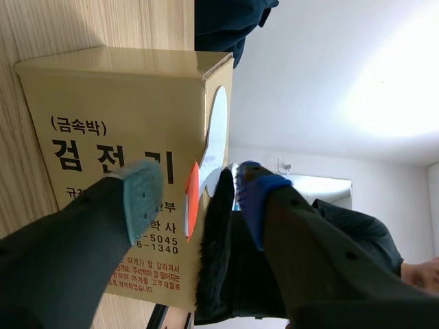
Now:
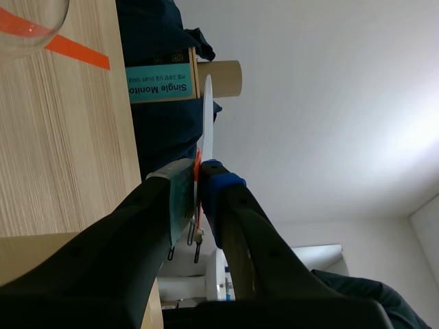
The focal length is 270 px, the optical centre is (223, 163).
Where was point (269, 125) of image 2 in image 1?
[312, 43]
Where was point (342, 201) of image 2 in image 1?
[365, 139]
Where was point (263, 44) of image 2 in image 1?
out of view
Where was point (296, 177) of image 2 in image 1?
[326, 106]
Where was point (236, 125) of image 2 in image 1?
[278, 37]
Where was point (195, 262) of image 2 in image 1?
hidden
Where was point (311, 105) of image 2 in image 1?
[365, 25]
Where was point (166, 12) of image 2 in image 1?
out of view
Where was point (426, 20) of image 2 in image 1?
out of view
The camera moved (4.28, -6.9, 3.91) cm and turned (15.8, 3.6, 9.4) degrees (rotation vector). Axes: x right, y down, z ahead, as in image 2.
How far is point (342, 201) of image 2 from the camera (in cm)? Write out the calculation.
In image 1: (365, 139)
Lens distortion: small
With the camera's turn undone = (365, 139) rotated by (-15.8, -3.6, -9.4) degrees = (345, 192)
Parallax in y = 192 − 201 = -9 px, too small to triangulate
Depth ≈ 212.9 cm
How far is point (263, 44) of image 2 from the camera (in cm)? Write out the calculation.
In image 1: out of view, so can't triangulate
Depth ≈ 102.5 cm
